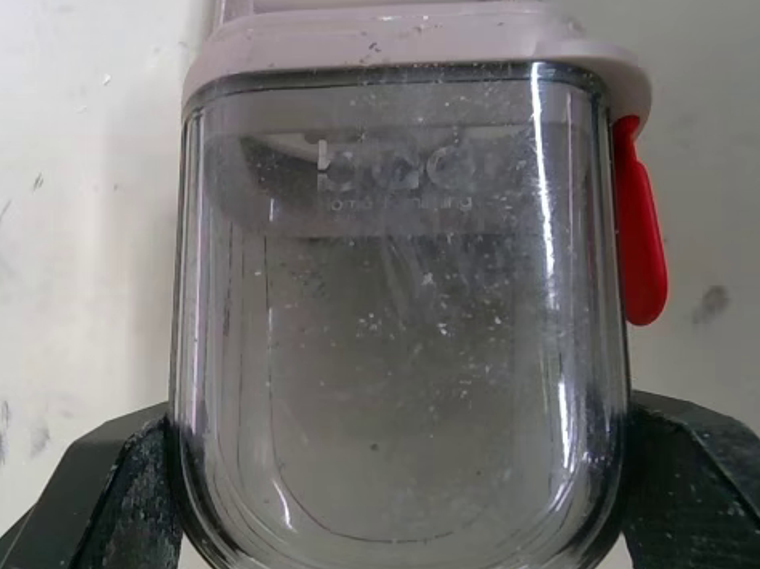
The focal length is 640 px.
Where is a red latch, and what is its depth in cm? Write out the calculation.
Location: (642, 257)
Opposite edges: (630, 117), (648, 322)
Apparent span = √((648 - 630)² + (322 - 117)²) = 206 px
Physical span ≈ 3.0 cm
Distance = focal length × physical span / apparent span = 640 × 3.0 / 206 = 9.3 cm
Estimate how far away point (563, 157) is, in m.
0.085
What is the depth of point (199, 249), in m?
0.090
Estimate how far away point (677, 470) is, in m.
0.078
